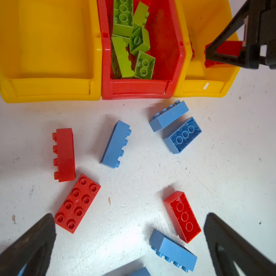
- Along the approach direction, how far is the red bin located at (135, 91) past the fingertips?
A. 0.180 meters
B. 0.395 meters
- A. 0.180 meters
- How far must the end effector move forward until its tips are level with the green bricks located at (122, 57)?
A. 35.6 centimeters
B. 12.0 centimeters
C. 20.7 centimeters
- C. 20.7 centimeters
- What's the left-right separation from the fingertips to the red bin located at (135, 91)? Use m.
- right 0.011 meters
